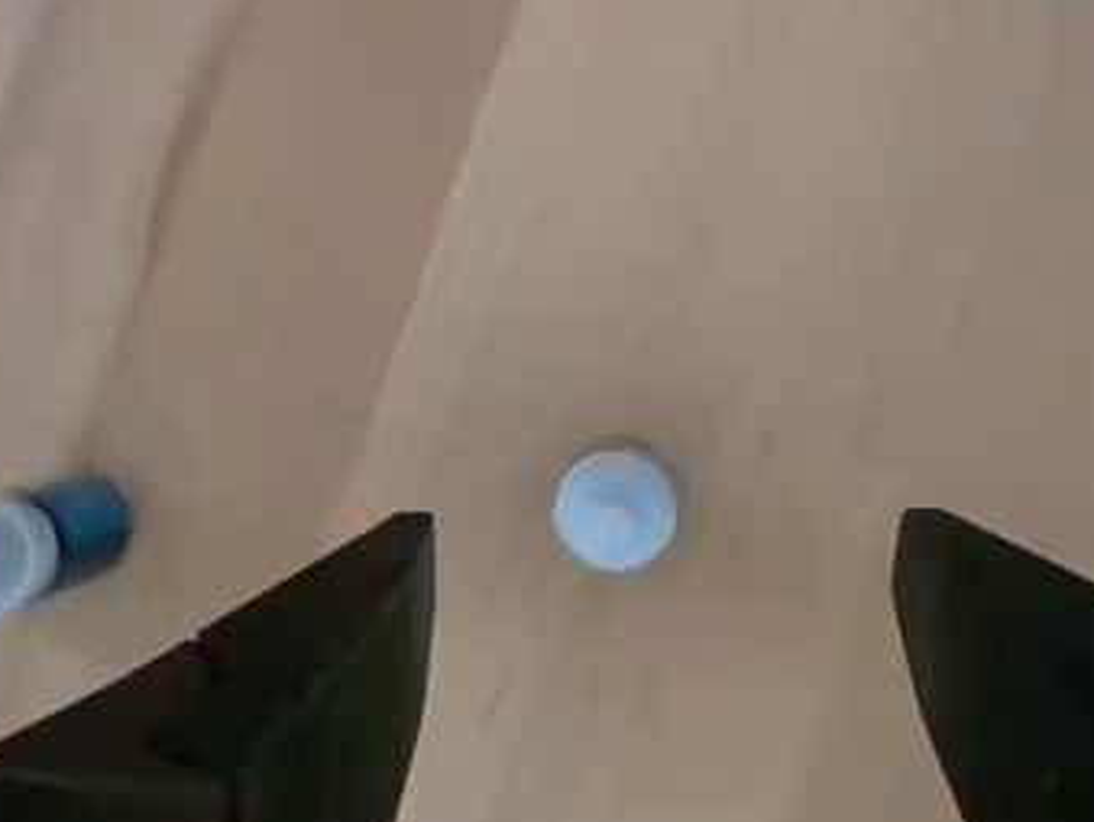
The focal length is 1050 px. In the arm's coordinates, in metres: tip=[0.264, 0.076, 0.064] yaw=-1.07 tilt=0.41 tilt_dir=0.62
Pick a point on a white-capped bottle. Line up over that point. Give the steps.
White-capped bottle: pixel (616, 509)
Spot straight below the gripper: (666, 520)
Offset right in the picture ≈ -0.008 m
Offset up in the picture ≈ 0.002 m
Picture right, in the arm's axes = (cos(yaw), sin(yaw)) = (cos(-1.07), sin(-1.07)) = (0.480, -0.877)
Picture up, in the arm's axes = (-sin(yaw), cos(yaw)) = (0.877, 0.480)
Move = offset right * picture right + offset up * picture up = -0.008 * (0.480, -0.877) + 0.002 * (0.877, 0.480) = (-0.002, 0.008) m
Goal = tip + move = (0.264, 0.076) + (-0.002, 0.008) = (0.262, 0.084) m
Distance to move = sqrt((-0.002)^2 + 0.008^2) = 0.008 m
Lined up already (within 0.02 m)? 0.008 < 0.02, so yes
